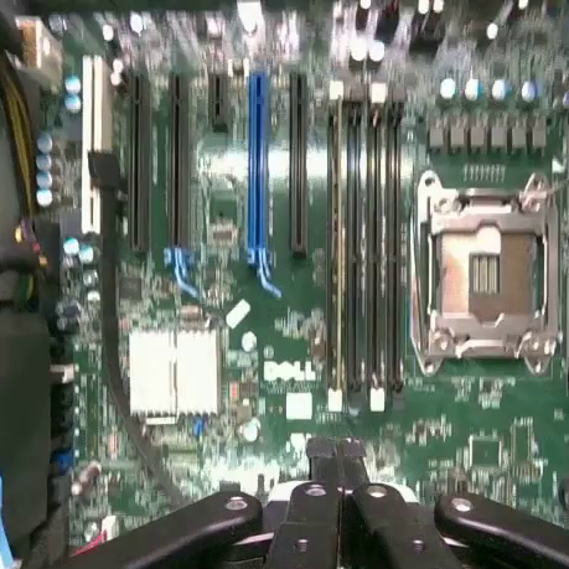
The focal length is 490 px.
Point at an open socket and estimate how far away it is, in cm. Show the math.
Location: (486, 273)
Opposite edges: (485, 189), (485, 356)
Size in the image = 356 - 189 = 167 px
True size ≈ 8.5 cm
Depth = focal length × true size / size in the image = 490 × 8.5 / 167 = 24.9 cm
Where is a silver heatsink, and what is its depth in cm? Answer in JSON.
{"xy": [174, 368], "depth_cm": 24.6}
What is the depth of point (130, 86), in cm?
24.7
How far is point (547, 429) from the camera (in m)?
0.252
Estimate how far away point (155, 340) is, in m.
0.247
